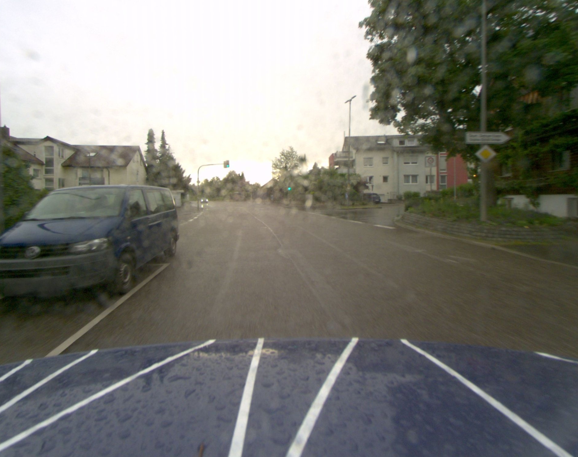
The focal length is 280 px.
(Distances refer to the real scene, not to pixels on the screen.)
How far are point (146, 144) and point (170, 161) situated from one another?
309 inches

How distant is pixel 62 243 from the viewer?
12.4ft

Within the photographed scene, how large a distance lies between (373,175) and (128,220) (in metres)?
41.9

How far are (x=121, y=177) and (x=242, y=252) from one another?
115 ft

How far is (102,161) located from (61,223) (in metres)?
37.2

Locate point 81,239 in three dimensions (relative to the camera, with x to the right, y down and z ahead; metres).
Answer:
(-3.15, 0.17, 3.93)

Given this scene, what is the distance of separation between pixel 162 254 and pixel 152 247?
74cm

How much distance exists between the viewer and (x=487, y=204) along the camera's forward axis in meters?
11.4

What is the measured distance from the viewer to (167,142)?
1940 inches

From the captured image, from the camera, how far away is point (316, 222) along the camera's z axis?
16.8m

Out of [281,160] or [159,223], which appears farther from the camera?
[281,160]

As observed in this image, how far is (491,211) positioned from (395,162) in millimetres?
34791

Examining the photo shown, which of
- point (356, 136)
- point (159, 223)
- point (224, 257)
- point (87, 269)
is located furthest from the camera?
point (356, 136)

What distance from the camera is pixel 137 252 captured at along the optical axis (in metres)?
5.06

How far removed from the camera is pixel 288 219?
18.8 m

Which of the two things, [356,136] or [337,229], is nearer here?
[337,229]

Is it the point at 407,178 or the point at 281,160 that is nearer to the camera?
the point at 407,178

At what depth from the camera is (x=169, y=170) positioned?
4352cm

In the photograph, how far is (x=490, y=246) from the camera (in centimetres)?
796

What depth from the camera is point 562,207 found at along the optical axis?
528 inches

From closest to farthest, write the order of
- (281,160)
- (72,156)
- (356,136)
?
1. (72,156)
2. (356,136)
3. (281,160)

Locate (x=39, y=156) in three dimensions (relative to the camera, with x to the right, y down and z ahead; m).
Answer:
(-31.03, -8.77, 30.80)

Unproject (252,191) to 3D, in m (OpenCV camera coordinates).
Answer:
(-10.20, -10.21, 74.34)
